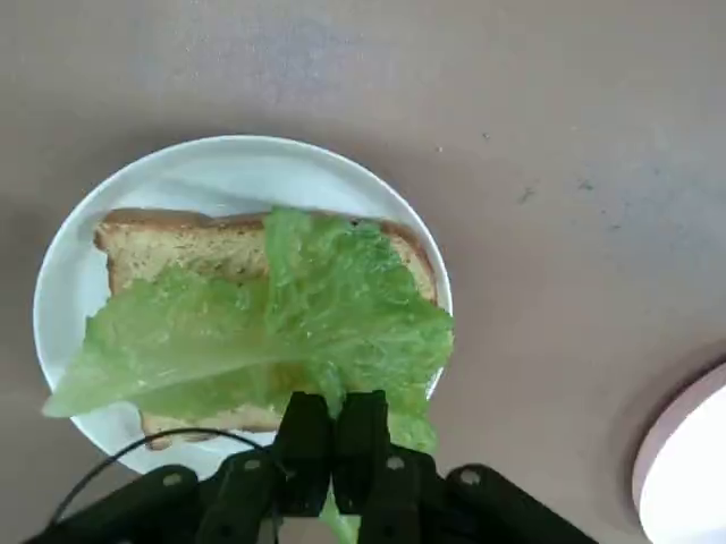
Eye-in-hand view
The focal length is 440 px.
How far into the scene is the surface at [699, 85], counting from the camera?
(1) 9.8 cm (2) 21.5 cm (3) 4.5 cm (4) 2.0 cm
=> 2
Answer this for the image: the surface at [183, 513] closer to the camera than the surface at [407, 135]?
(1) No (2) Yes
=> 2
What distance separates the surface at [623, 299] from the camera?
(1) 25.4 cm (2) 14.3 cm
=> 1
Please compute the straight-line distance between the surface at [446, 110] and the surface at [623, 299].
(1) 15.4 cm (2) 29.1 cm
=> 1
